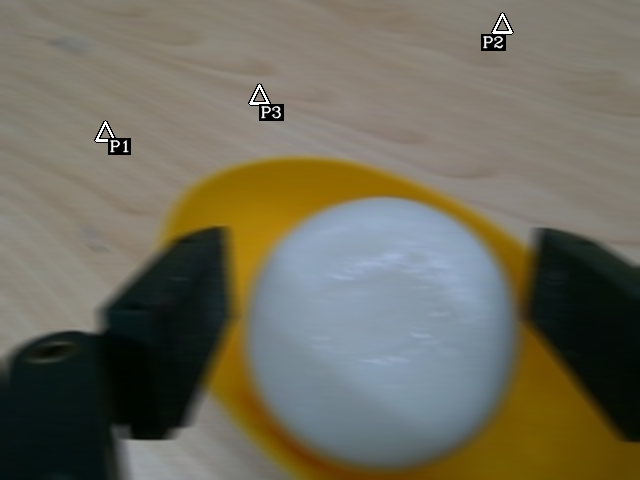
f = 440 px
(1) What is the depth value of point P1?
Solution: The depth is 8.4in.
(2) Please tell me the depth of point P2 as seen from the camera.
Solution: Around 8.4in.
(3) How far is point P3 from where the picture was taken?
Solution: That's 8.3in.
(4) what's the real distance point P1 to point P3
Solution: approx 3.0in
